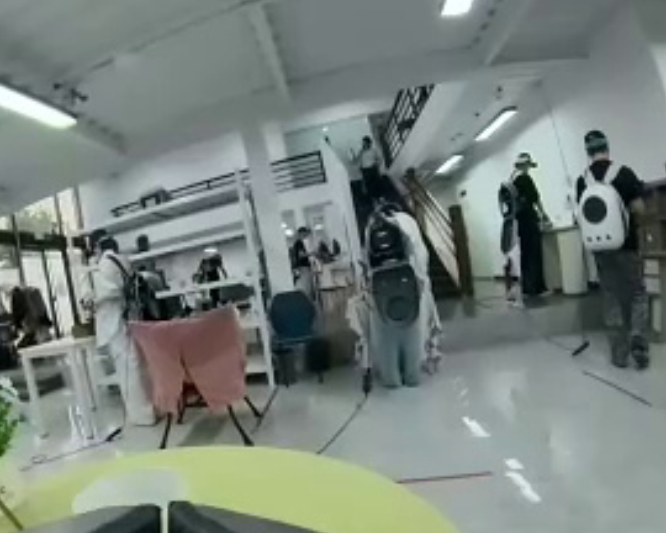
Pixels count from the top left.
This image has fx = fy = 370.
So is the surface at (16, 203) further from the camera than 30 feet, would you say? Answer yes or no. no
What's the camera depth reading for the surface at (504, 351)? About 12.0 feet.
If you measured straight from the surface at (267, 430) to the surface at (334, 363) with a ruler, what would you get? My estimate is 5.1 feet.
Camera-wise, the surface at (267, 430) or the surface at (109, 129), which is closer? The closer one is the surface at (267, 430).
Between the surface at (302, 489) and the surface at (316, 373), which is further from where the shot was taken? The surface at (316, 373) lies farther out.
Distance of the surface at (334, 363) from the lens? Roughly 12.5 feet from the viewpoint.
